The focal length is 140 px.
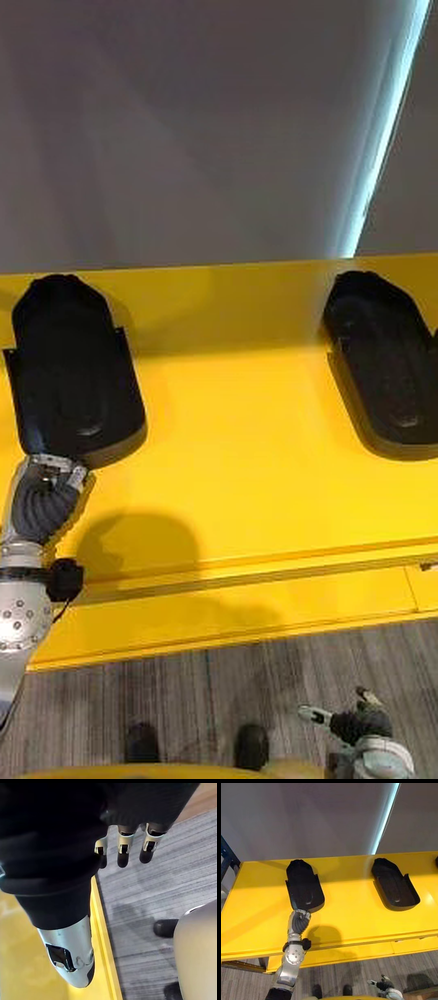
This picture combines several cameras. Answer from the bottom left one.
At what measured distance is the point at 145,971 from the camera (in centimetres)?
55.3

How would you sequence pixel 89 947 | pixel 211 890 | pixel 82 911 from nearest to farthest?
pixel 82 911, pixel 89 947, pixel 211 890

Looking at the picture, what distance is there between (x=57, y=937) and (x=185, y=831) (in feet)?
2.377

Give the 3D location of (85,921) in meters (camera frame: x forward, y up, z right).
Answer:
(0.078, -0.018, -0.013)

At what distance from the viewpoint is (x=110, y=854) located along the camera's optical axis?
0.722 metres

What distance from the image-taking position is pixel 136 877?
65.1cm

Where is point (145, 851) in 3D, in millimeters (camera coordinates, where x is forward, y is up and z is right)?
(175, 49, 46)

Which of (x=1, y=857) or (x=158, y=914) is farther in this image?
(x=158, y=914)

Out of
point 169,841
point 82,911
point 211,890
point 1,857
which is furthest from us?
point 169,841

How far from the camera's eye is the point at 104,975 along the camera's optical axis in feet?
1.334

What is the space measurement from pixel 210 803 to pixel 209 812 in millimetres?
72

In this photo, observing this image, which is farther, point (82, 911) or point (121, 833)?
point (121, 833)

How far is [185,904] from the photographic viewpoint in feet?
1.855

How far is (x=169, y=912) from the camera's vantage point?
576mm

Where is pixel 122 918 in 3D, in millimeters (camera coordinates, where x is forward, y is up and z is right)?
(628, -126, 66)

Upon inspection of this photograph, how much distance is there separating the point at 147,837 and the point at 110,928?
0.547 metres

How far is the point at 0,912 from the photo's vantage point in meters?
0.584

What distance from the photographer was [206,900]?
0.546m

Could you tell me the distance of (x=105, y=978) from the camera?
0.404 meters

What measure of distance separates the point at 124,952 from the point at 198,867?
18.60 inches

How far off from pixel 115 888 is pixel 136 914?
158 mm

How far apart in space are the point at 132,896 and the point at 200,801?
1.404 feet

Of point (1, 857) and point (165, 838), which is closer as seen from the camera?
point (1, 857)
